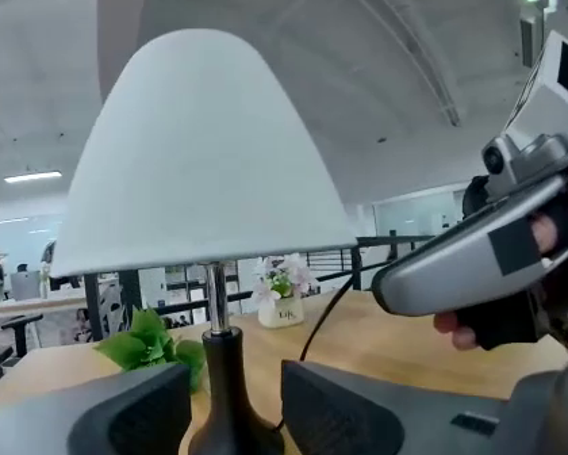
Question: How far is the point at (380, 310) from where the picture was taken?
Answer: The point at (380, 310) sits 601mm from the camera.

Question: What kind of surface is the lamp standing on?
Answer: A light wooden tabletop

Question: Estimate the real-world distance between the small green plant at (146, 343) and the point at (380, 310).
Answer: A string stretched from the small green plant at (146, 343) to the point at (380, 310) would measure 640mm.

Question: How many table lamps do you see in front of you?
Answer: One lamp

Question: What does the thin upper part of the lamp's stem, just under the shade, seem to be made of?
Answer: It seems to be made of shiny metal.

